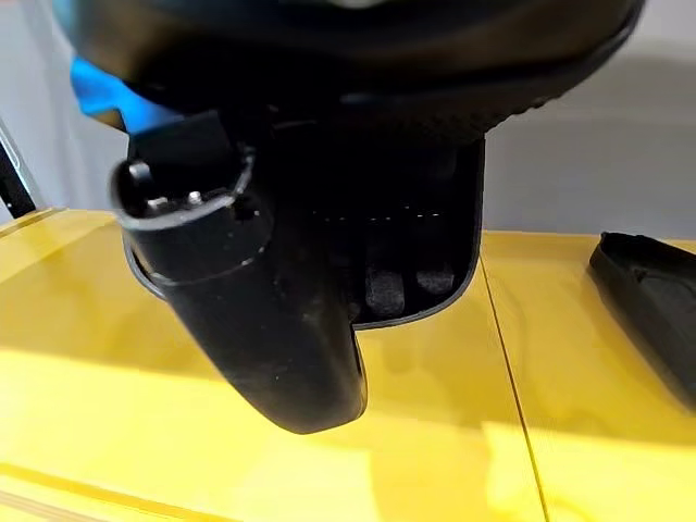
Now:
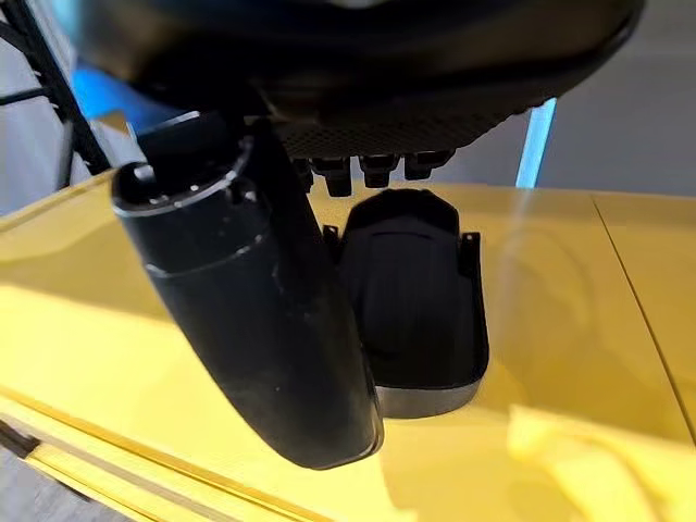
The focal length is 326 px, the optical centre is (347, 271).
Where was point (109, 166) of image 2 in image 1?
[33, 209]
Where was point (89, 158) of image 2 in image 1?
[11, 199]
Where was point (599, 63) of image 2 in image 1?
on the gripper
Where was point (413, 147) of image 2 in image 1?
on the gripper
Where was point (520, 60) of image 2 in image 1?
on the gripper
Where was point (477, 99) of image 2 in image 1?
on the gripper
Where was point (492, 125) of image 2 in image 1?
on the gripper
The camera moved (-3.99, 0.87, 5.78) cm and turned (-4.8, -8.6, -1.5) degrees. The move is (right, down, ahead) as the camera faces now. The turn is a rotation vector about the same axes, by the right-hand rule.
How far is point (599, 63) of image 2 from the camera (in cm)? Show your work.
Same point in image 1: it moves with the camera, so can't triangulate
Estimated depth ≈ 4.9 cm
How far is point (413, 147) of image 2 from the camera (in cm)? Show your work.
Same point in image 1: it moves with the camera, so can't triangulate
Estimated depth ≈ 7.6 cm
